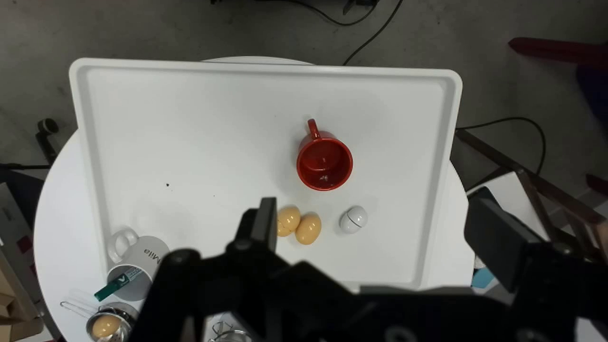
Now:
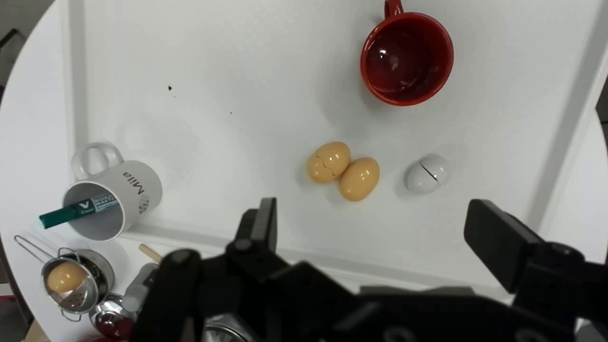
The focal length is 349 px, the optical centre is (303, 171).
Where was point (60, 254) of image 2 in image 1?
[99, 310]
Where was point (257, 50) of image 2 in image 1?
[226, 155]
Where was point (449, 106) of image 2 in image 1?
[359, 174]
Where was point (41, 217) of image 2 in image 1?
[95, 295]
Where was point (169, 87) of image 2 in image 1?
[167, 184]
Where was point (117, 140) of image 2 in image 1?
[132, 224]
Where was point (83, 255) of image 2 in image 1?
[116, 308]
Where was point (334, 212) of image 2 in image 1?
[296, 250]
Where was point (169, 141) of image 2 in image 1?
[172, 220]
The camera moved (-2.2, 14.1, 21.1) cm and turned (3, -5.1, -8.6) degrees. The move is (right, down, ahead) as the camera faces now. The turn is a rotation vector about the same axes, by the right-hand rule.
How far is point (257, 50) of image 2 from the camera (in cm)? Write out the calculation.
In image 1: (226, 155)
Lens distortion: small
With the camera's turn undone = (226, 155) rotated by (-3, 5.1, 8.6) degrees = (260, 164)
Disparity in y = 164 − 50 = 114 px
Pixels from centre = 164 − 171 = -7 px
Depth = (focal length × move down − pixels from centre × move ahead) / disparity = (349 × 14.1 − (-7) × 21.1) / 114 = (4920.9 − (-147.7)) / 114 = 5068.6 / 114 = 44.5 cm
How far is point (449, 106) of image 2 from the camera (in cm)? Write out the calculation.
In image 1: (359, 174)
Lens distortion: small
With the camera's turn undone = (359, 174) rotated by (-3, 5.1, 8.6) degrees = (389, 203)
Disparity in y = 203 − 106 = 97 px
Pixels from centre = 203 − 171 = 32 px
Depth = (focal length × move down − pixels from centre × move ahead) / disparity = (349 × 14.1 − 32 × 21.1) / 97 = (4920.9 − 675.2) / 97 = 4245.7 / 97 = 43.8 cm
